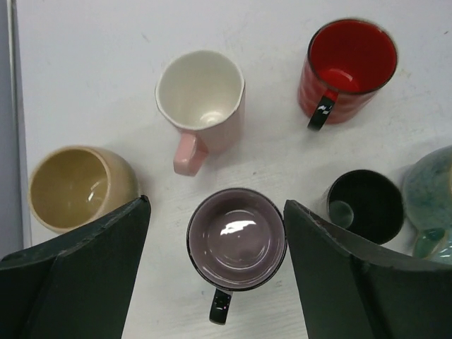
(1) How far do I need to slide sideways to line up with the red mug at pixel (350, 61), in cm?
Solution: Right by 15.4 cm.
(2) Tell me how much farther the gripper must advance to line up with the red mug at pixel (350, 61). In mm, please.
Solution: 236 mm.
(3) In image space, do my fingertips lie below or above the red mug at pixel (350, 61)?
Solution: Below.
